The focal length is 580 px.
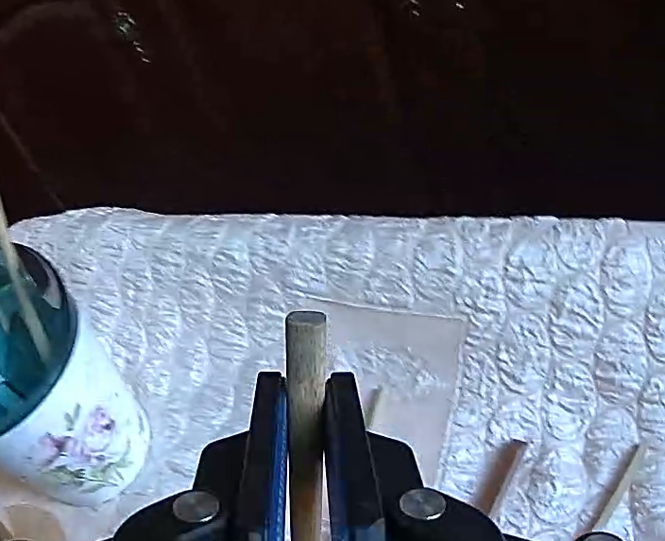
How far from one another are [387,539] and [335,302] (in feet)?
0.93

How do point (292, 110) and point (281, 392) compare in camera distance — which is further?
point (292, 110)

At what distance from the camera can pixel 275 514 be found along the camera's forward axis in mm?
85

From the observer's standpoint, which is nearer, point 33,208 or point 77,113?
point 77,113

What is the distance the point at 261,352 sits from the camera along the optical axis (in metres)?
0.38

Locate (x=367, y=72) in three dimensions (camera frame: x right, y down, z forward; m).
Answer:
(0.048, -0.255, 0.724)

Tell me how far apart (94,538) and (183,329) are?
0.524 ft

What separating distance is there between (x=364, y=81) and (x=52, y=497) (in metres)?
0.61

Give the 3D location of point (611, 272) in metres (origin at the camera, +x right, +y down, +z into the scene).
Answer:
(0.155, 0.003, 0.298)

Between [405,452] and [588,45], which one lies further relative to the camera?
[588,45]

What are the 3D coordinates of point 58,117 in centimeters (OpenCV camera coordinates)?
(-47.7, -26.5, 91.3)

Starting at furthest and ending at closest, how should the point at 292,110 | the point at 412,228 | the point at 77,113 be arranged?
the point at 77,113
the point at 292,110
the point at 412,228

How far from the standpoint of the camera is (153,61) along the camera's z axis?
0.79m

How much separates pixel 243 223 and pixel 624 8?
0.51 meters

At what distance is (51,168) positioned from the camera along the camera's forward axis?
3.368 feet

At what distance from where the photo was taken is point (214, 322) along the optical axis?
1.297ft

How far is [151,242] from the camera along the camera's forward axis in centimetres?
42.4

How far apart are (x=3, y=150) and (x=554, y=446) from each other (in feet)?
3.64

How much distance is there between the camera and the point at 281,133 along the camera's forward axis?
0.84 m

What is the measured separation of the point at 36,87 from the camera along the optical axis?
0.87 meters

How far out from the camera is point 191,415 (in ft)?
1.21

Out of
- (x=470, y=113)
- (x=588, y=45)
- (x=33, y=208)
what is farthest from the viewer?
(x=33, y=208)

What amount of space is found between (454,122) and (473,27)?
0.14m
